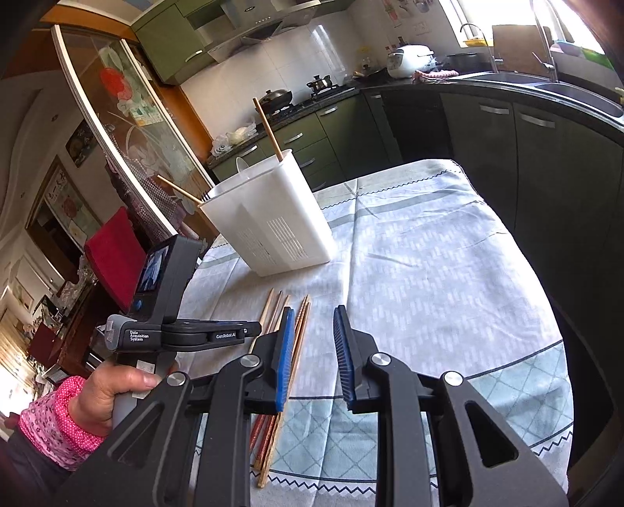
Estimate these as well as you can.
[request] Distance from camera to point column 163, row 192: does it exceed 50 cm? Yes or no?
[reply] Yes.
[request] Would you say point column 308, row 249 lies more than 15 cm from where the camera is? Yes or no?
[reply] Yes.
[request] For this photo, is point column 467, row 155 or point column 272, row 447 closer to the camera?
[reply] Point column 272, row 447.
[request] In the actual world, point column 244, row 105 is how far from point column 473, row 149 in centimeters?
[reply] Around 189 cm.
